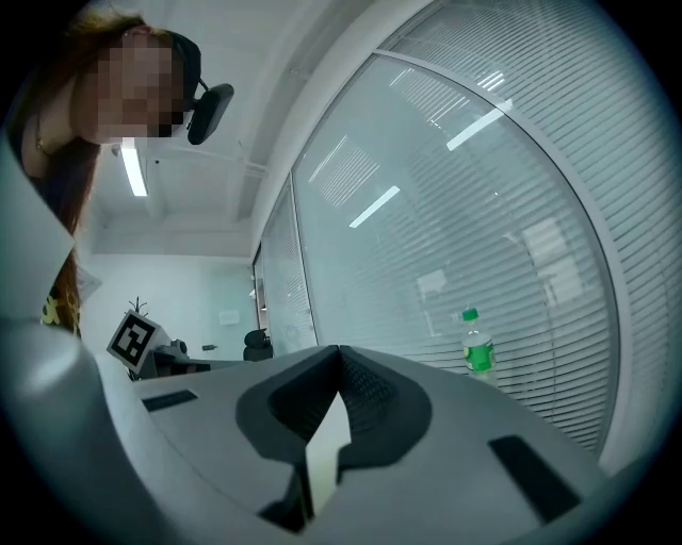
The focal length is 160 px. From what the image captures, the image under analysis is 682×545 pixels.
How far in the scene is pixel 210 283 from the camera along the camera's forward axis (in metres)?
2.09

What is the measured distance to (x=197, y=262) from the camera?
2.10 meters

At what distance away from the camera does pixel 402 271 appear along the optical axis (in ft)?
1.55

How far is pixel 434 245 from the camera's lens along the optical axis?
39.6 centimetres

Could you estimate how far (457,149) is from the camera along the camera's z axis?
12.51 inches

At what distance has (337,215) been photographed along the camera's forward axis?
0.72 m

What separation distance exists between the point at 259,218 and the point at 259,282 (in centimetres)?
101.4

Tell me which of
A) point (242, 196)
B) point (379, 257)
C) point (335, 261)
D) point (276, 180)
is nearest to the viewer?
point (379, 257)

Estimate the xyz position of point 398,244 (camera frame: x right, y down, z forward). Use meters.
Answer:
(0.167, -0.077, 0.483)

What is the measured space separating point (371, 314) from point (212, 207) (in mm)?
3571

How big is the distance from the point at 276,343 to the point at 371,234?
142.6 cm

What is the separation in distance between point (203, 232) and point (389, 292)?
3.52 meters

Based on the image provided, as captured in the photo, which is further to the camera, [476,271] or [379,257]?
[379,257]

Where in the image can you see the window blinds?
(513, 212)

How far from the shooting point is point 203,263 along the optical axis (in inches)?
84.60

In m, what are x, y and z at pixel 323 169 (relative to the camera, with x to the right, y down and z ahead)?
(-0.119, -0.566, 0.830)

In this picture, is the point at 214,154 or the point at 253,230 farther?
the point at 253,230

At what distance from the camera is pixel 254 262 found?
8.390ft
